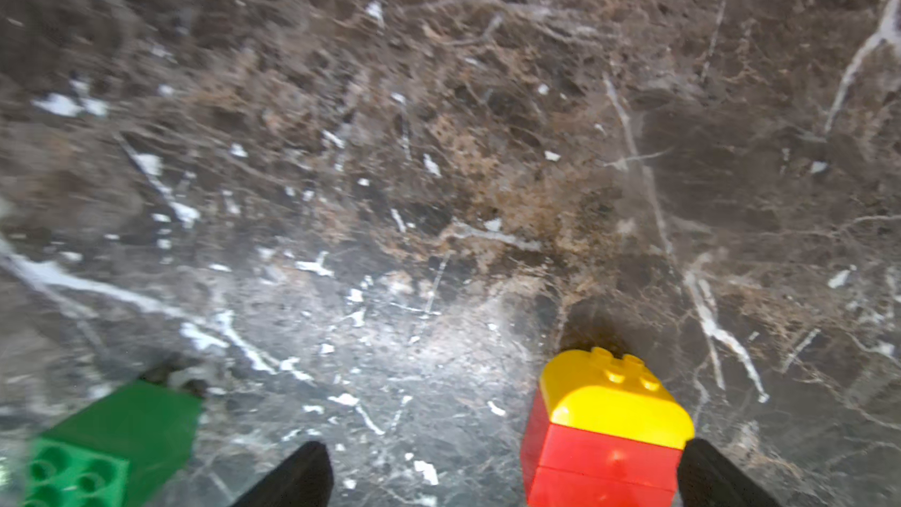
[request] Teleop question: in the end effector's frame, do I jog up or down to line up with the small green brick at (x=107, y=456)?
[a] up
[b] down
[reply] b
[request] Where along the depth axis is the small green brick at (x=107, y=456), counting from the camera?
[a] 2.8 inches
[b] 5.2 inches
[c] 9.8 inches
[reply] b
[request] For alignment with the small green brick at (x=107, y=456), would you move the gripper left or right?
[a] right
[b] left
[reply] b
